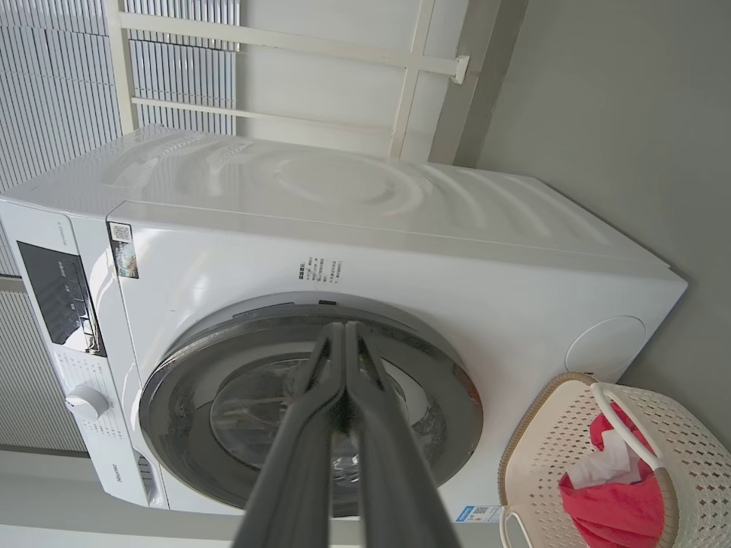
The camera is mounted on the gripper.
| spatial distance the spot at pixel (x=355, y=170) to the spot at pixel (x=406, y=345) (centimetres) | 36 |
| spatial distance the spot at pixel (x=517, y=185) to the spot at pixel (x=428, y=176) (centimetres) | 18 |
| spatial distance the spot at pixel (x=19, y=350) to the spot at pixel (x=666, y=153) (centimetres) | 234 |
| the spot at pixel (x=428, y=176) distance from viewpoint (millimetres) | 716 |
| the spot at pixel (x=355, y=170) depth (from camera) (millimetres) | 664 |
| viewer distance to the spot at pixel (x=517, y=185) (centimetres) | 76 |
